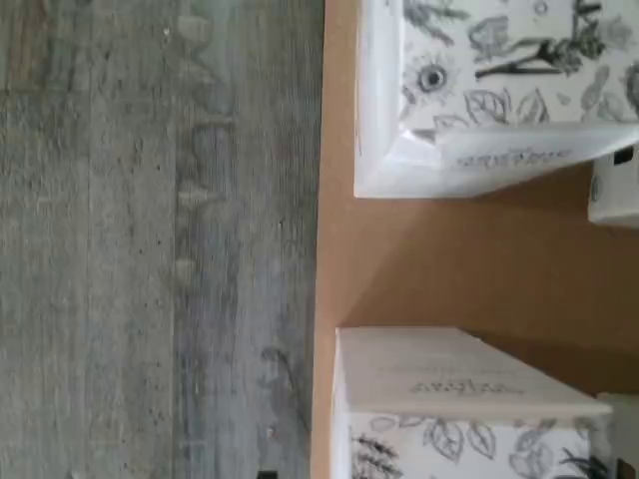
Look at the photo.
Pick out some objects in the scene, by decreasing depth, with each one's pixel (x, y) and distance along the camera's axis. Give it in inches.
1. brown cardboard sheet: [523, 269], 12.8 in
2. white floral box: [614, 191], 11.7 in
3. white floral box: [420, 402], 5.9 in
4. white floral box: [455, 97], 5.6 in

